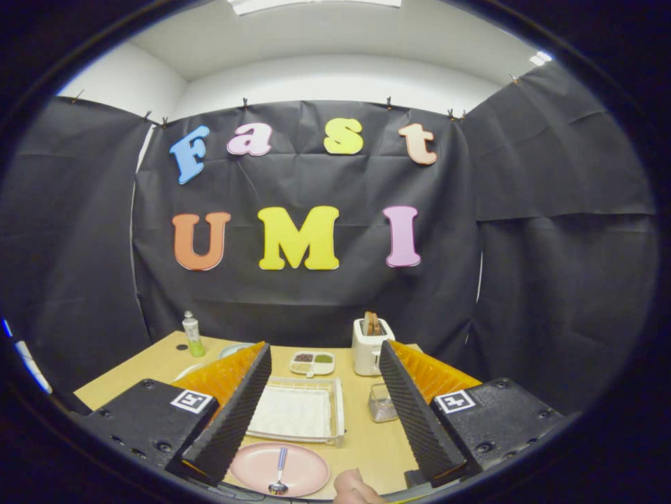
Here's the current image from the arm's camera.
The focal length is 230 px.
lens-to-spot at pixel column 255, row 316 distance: 92 centimeters
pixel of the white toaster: column 371, row 344
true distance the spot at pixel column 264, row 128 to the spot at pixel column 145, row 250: 91 centimeters
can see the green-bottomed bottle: true
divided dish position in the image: column 312, row 362
